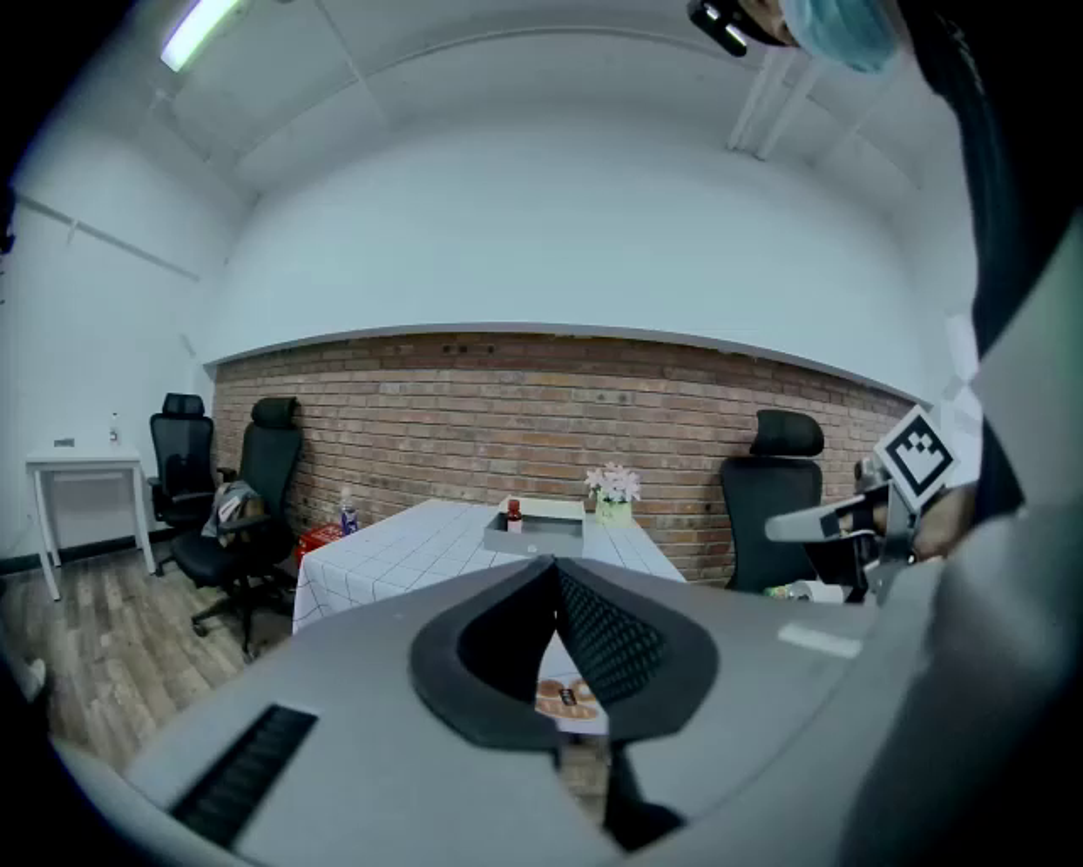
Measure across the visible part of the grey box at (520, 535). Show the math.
Real size ≈ 23.0 cm
Opposite edges: (485, 533), (583, 539)
Size in the image = sqrt((583 - 485)^2 + (539 - 533)^2) = 98 px
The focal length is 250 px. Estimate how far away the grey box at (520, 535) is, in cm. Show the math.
Depth = focal length * real size / size in the image = 250 * 23.0 / 98 = 58.7 cm
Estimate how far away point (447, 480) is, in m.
0.989
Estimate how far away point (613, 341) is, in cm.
96.0
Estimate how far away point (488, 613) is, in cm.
6.7
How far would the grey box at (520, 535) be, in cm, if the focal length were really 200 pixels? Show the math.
Depth = focal length * real size / size in the image = 200 * 23.0 / 98 = 46.9 cm
